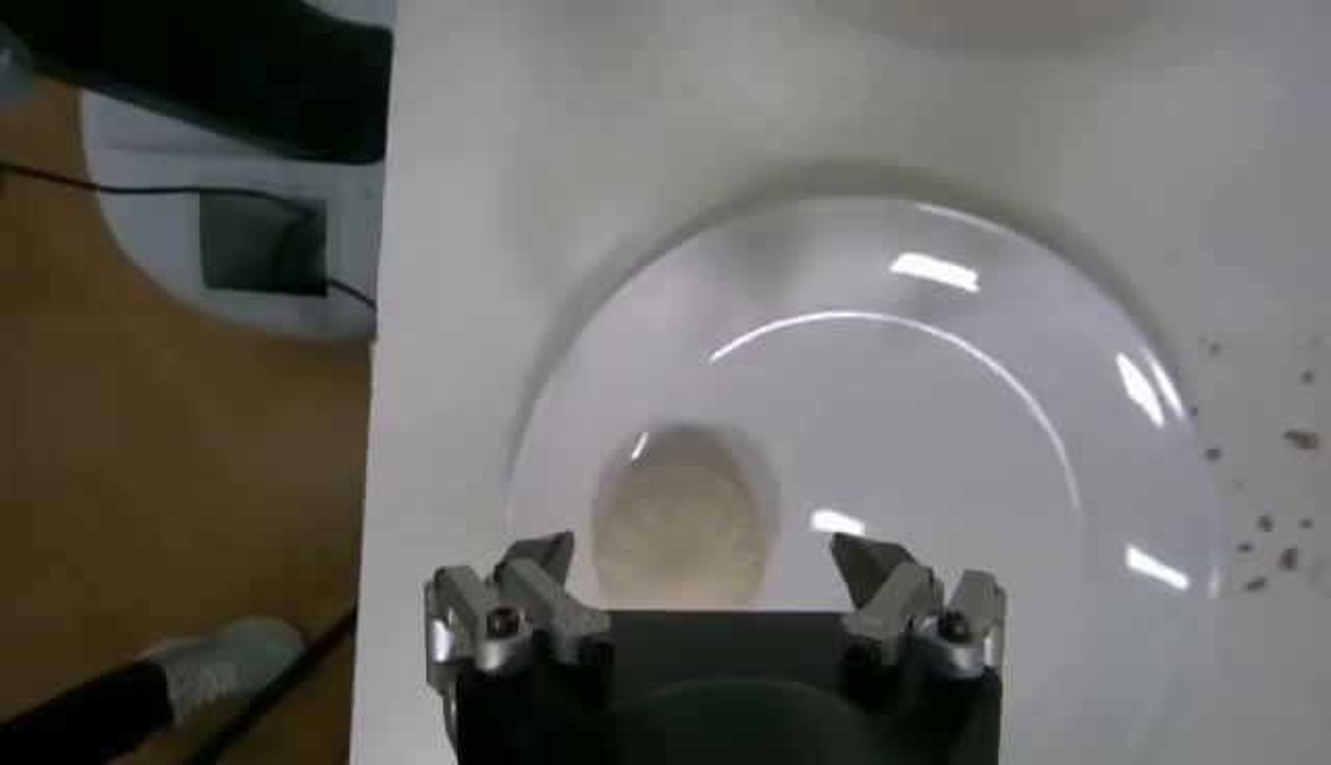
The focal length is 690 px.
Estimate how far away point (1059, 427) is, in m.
0.316
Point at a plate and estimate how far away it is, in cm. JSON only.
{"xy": [936, 393], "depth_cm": 32.0}
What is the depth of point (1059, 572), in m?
0.320
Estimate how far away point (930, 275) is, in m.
0.307
